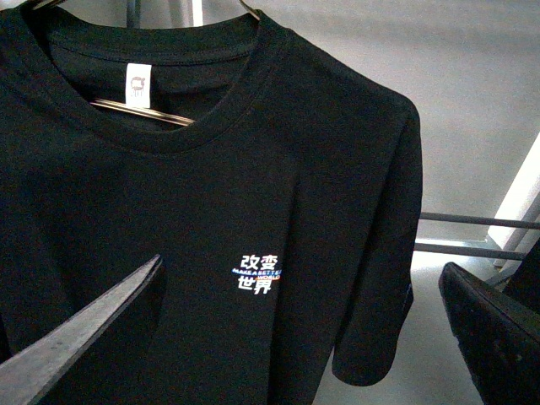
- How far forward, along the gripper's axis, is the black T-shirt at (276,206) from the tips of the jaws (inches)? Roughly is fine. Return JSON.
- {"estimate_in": 6}
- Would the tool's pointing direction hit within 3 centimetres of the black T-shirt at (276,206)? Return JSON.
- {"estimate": false}
